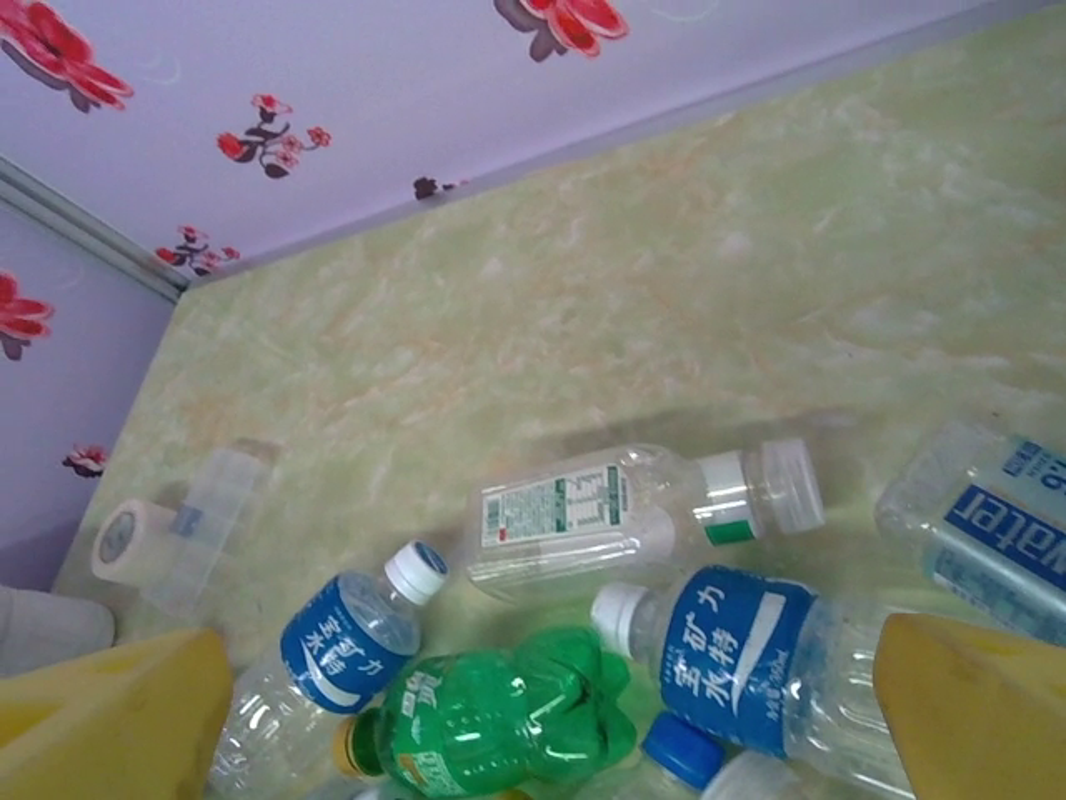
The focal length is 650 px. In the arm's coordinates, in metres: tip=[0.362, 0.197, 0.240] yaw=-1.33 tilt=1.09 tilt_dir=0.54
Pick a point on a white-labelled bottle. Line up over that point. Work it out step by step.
White-labelled bottle: pixel (630, 512)
Where the gripper would land: (804, 746)
Offset right in the picture ≈ -0.049 m
Offset up in the picture ≈ 0.093 m
Picture right, in the arm's axes = (cos(yaw), sin(yaw)) = (cos(-1.33), sin(-1.33)) = (0.238, -0.971)
Picture up, in the arm's axes = (-sin(yaw), cos(yaw)) = (0.971, 0.238)
Move = offset right * picture right + offset up * picture up = -0.049 * (0.238, -0.971) + 0.093 * (0.971, 0.238) = (0.079, 0.070) m
New position = tip + move = (0.362, 0.197) + (0.079, 0.070) = (0.441, 0.267) m
Length of the move = sqrt(0.079^2 + 0.070^2) = 0.106 m
Already lined up (within 0.02 m)? 0.106 >= 0.02, so no
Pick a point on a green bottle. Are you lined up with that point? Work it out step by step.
Green bottle: pixel (472, 724)
Where the gripper would land: (804, 746)
Offset right in the picture ≈ -0.129 m
Offset up in the picture ≈ 0.016 m
Picture right, in the arm's axes = (cos(yaw), sin(yaw)) = (cos(-1.33), sin(-1.33)) = (0.238, -0.971)
Picture up, in the arm's axes = (-sin(yaw), cos(yaw)) = (0.971, 0.238)
Move = offset right * picture right + offset up * picture up = -0.129 * (0.238, -0.971) + 0.016 * (0.971, 0.238) = (-0.015, 0.129) m
New position = tip + move = (0.362, 0.197) + (-0.015, 0.129) = (0.347, 0.326) m
Length of the move = sqrt((-0.015)^2 + 0.129^2) = 0.130 m
Lined up (within 0.02 m)? 0.130 >= 0.02, so no
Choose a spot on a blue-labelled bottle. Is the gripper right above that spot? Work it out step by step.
Blue-labelled bottle: pixel (763, 665)
Where the gripper would land: (804, 746)
Offset right in the picture ≈ -0.004 m
Offset up in the picture ≈ 0.025 m
Picture right, in the arm's axes = (cos(yaw), sin(yaw)) = (cos(-1.33), sin(-1.33)) = (0.238, -0.971)
Picture up, in the arm's axes = (-sin(yaw), cos(yaw)) = (0.971, 0.238)
Move = offset right * picture right + offset up * picture up = -0.004 * (0.238, -0.971) + 0.025 * (0.971, 0.238) = (0.023, 0.010) m
New position = tip + move = (0.362, 0.197) + (0.023, 0.010) = (0.385, 0.207) m
Length of the move = sqrt(0.023^2 + 0.010^2) = 0.025 m
Lined up (within 0.02 m)? 0.025 >= 0.02, so no
